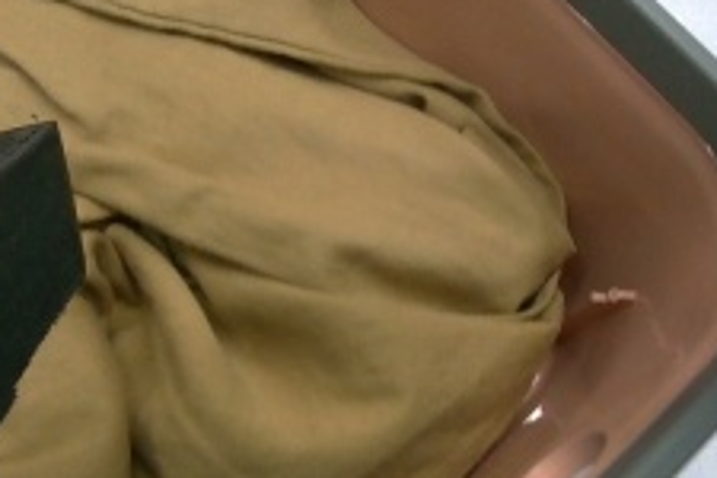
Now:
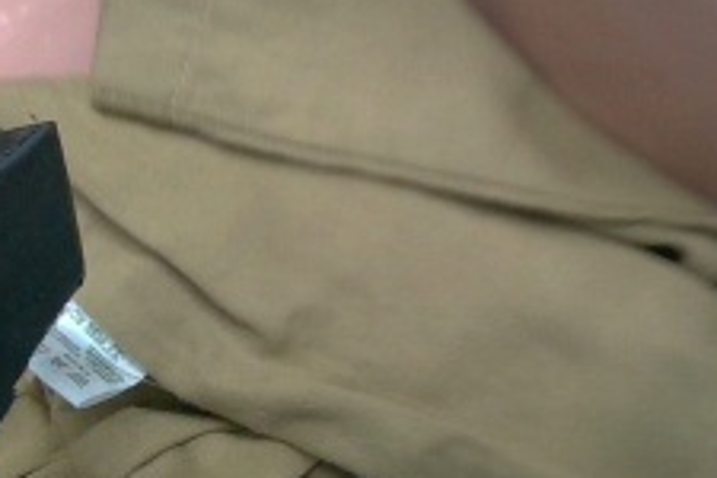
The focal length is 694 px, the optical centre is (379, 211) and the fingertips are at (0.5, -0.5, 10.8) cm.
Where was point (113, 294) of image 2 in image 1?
out of view
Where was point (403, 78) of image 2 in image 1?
out of view
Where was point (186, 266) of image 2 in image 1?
[38, 76]
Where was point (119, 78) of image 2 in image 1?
out of view
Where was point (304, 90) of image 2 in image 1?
out of view
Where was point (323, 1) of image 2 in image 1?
out of view
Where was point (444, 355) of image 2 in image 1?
[221, 145]
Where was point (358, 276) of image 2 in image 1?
[167, 93]
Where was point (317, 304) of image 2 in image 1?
[131, 107]
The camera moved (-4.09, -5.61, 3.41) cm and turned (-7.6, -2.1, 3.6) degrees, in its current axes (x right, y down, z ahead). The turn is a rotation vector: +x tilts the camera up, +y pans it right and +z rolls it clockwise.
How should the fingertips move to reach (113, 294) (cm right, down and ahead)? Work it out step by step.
Same point in image 1: out of view, so can't triangulate
Depth by eye ≈ 11.8 cm
Right of the camera = (x - centre x) * depth / focal length = (113 - 379) * 11.8 / 694 = -4.5 cm
Down from the camera = (y - centre y) * depth / focal length = (294 - 211) * 11.8 / 694 = 1.4 cm
Offset = (right, down, depth) - fingertips = (-4.5, 1.4, 11.8) - (0.5, -0.5, 10.8) = (-5.0, 1.9, 1.0) cm
Between the fingers? no
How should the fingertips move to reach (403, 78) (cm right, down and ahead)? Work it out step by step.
Same point in image 1: out of view, so can't triangulate
Depth by eye ≈ 13.7 cm
Right of the camera = (x - centre x) * depth / focal length = (403 - 379) * 13.7 / 694 = 0.5 cm
Down from the camera = (y - centre y) * depth / focal length = (78 - 211) * 13.7 / 694 = -2.6 cm
Offset = (right, down, depth) - fingertips = (0.5, -2.6, 13.7) - (0.5, -0.5, 10.8) = (0.0, -2.1, 2.9) cm
Between the fingers? no
